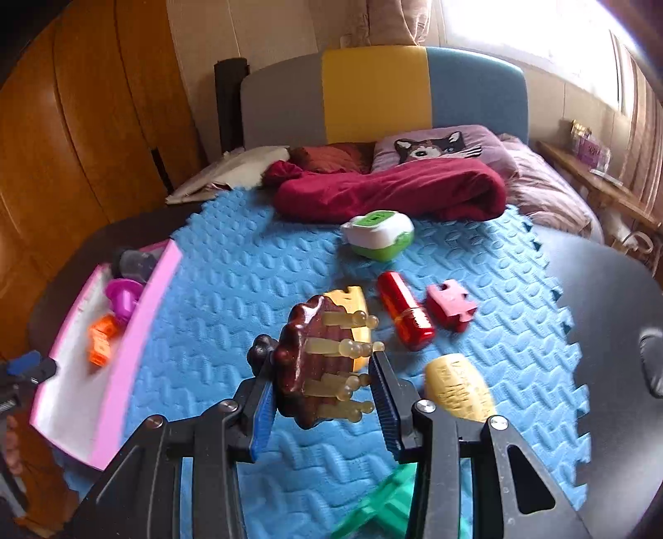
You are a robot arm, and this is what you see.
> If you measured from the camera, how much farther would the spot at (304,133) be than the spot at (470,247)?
That's about 0.570 m.
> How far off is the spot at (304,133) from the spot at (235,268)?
Just about 0.783 m.
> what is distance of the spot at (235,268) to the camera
0.285 m, roughly.
